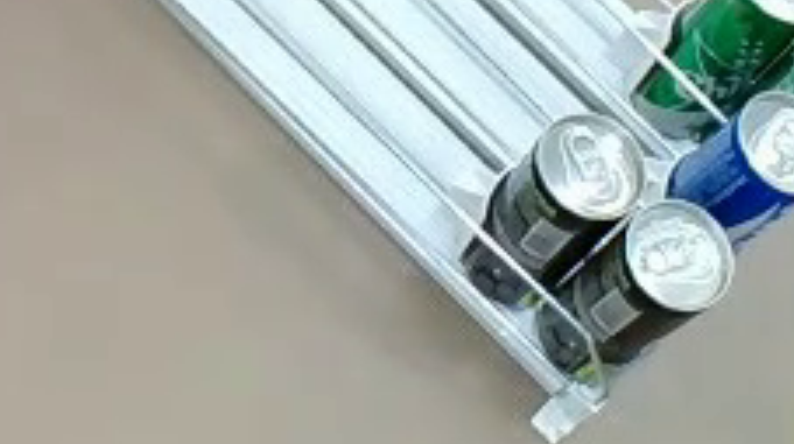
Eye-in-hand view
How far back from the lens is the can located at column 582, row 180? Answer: Maybe 53.9 cm.
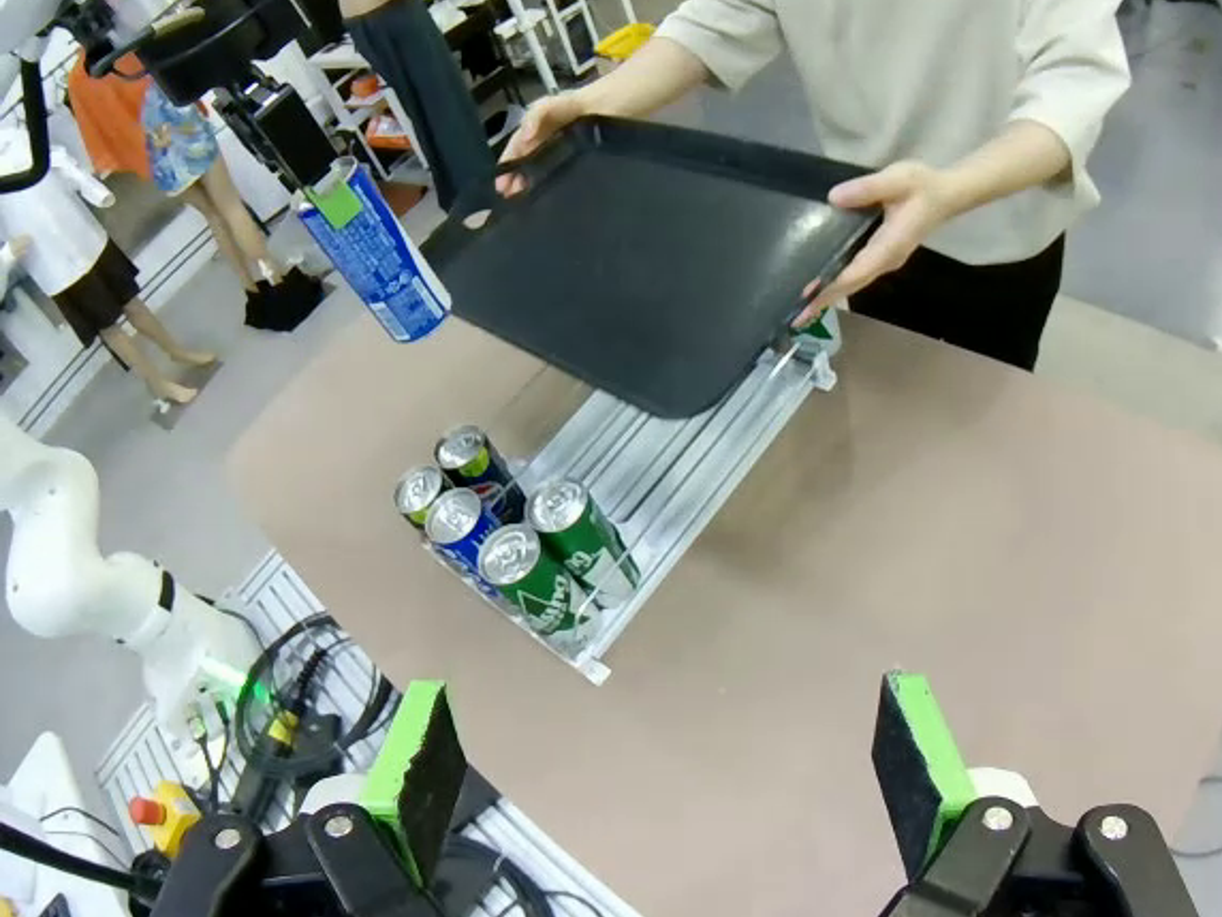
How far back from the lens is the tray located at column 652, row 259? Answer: Maybe 62.7 cm.
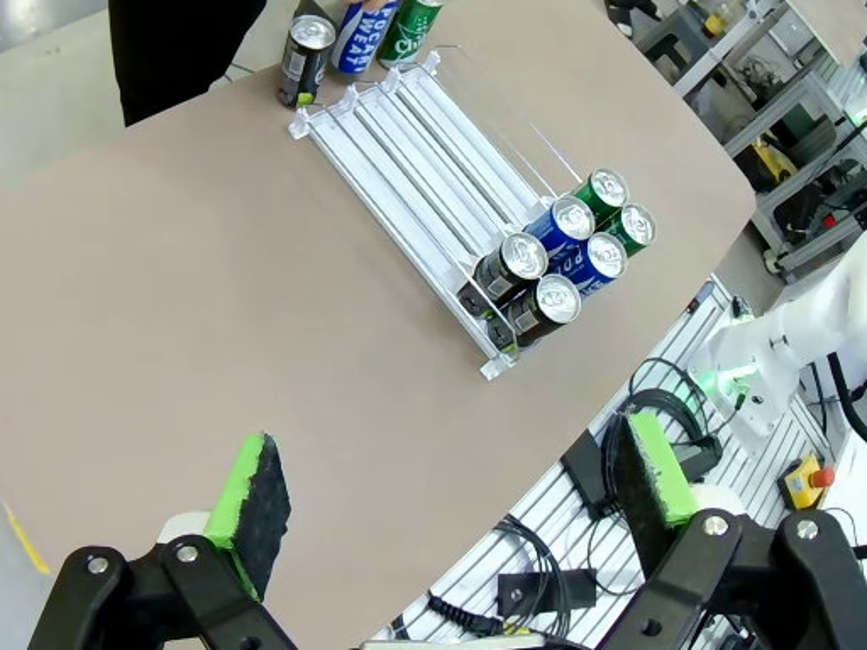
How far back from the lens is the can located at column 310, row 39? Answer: Maybe 64.8 cm.
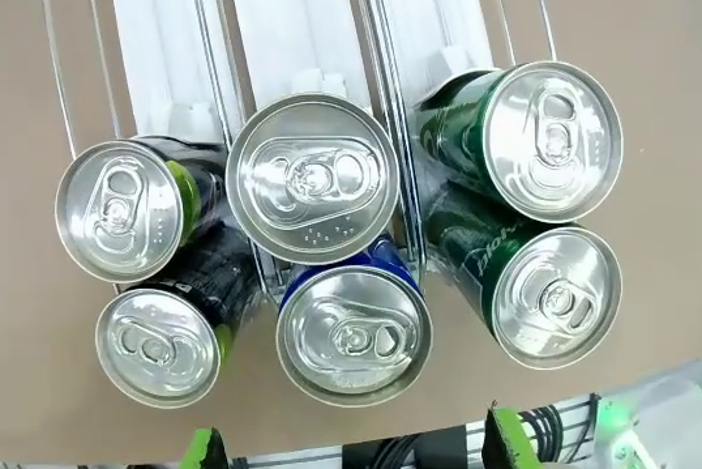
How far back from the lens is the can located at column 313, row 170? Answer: Maybe 13.4 cm.
